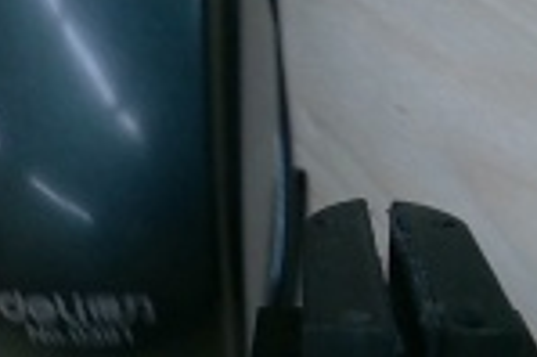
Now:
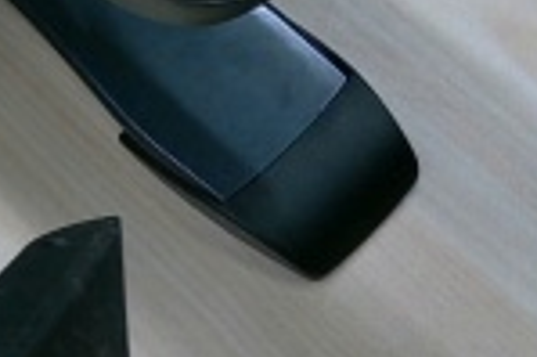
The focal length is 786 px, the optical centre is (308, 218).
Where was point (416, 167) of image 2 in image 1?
out of view
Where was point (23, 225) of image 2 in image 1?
out of view
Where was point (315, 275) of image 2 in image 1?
out of view
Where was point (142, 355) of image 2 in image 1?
out of view
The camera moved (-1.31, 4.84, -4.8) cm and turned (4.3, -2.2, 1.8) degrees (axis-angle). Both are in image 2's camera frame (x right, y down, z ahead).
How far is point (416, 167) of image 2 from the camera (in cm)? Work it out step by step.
Match in image 1: out of view, so can't triangulate
Depth: about 18.9 cm
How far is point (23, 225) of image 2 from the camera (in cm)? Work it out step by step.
Match in image 1: out of view, so can't triangulate
Depth: about 19.8 cm
